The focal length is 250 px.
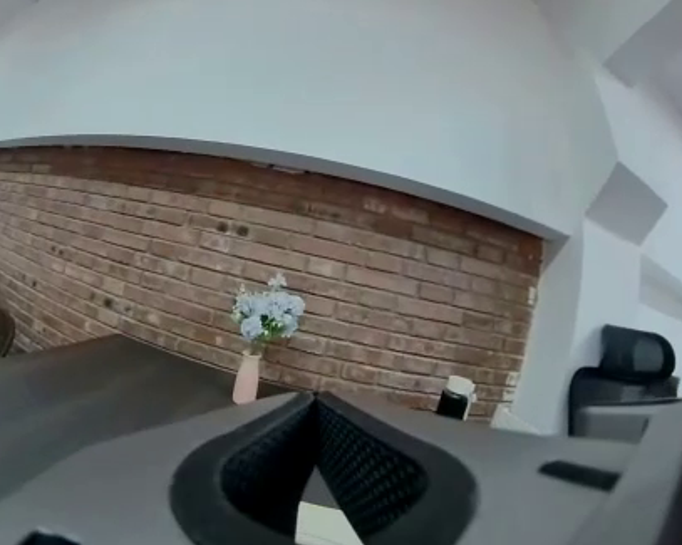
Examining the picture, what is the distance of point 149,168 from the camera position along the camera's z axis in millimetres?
728

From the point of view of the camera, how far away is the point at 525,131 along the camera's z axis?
0.71 meters

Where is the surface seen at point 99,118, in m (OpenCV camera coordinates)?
(-0.869, -0.570, 0.589)

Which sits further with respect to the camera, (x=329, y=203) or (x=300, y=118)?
(x=329, y=203)

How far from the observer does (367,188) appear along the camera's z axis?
79.2 cm

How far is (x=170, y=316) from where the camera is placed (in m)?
0.71

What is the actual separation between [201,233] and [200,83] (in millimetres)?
512

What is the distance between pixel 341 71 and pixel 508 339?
3.442ft

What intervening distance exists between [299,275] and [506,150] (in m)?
0.78

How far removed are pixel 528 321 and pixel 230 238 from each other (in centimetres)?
107.3

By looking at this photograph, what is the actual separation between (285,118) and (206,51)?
454 mm

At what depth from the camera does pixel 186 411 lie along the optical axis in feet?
1.47

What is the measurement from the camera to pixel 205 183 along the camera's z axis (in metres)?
0.74

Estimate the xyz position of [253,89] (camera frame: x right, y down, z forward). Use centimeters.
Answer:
(-25.5, -56.2, 63.9)

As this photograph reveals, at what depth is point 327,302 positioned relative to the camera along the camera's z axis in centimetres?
76.2

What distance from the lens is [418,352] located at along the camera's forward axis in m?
0.78

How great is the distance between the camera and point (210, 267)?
0.73 meters

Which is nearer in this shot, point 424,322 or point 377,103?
point 377,103

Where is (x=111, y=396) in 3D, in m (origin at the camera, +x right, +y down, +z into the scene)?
(-0.468, 0.268, 0.374)

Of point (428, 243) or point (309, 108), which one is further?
point (428, 243)

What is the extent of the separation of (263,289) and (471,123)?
834 millimetres
